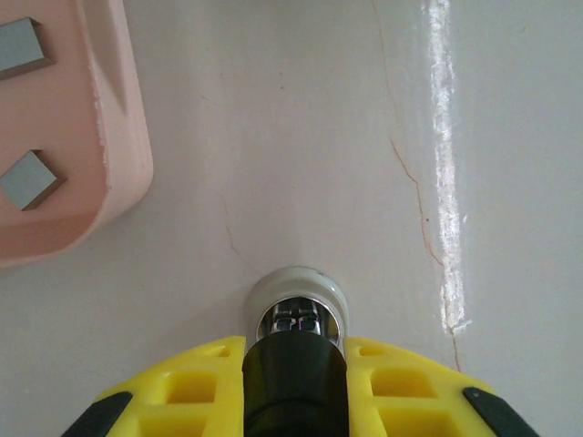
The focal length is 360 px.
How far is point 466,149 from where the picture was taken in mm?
123

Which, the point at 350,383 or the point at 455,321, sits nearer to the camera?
the point at 350,383

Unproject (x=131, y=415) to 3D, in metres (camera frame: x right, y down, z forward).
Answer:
(-0.025, 0.031, 0.056)

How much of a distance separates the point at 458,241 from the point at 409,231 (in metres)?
0.018

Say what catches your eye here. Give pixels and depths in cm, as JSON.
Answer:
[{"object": "staples", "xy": [29, 179], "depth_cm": 11.6}]

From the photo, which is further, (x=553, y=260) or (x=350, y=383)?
(x=553, y=260)

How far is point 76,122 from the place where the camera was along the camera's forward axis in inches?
4.65

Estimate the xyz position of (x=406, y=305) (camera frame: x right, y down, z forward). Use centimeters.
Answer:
(4.2, 3.2, 13.0)

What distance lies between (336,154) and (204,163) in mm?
45

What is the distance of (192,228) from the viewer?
0.411 ft

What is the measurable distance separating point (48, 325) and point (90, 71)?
91mm

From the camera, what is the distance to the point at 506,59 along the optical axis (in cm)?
11.9

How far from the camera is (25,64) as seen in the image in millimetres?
111

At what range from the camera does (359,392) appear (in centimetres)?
6.3

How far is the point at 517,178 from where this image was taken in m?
0.124

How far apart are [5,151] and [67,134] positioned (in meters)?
0.022

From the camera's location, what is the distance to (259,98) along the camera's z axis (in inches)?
4.70
